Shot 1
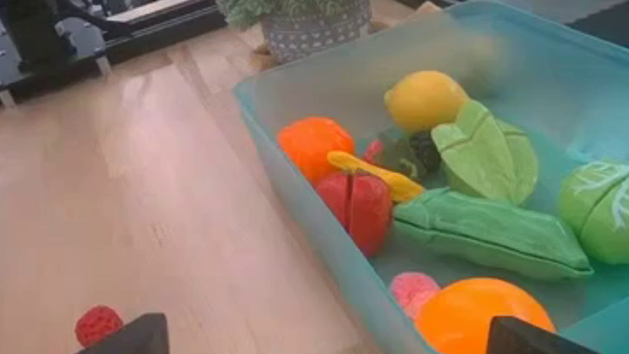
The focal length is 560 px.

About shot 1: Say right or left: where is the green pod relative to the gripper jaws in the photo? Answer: Right
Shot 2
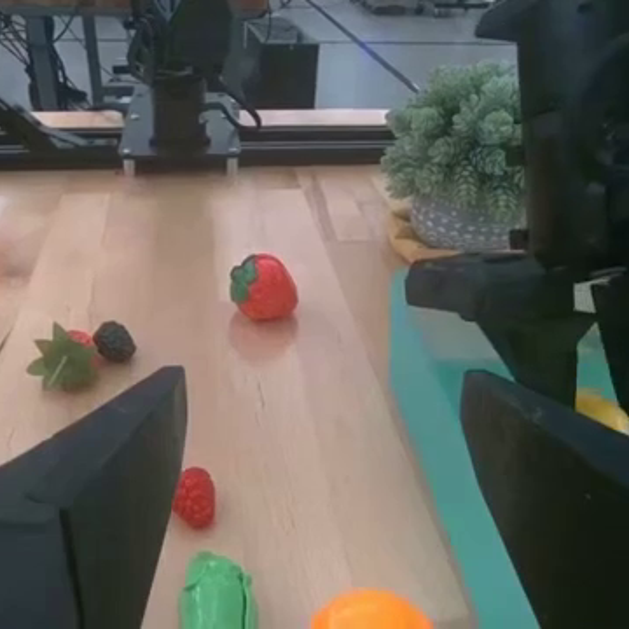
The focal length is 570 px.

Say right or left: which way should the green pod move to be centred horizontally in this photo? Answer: Right
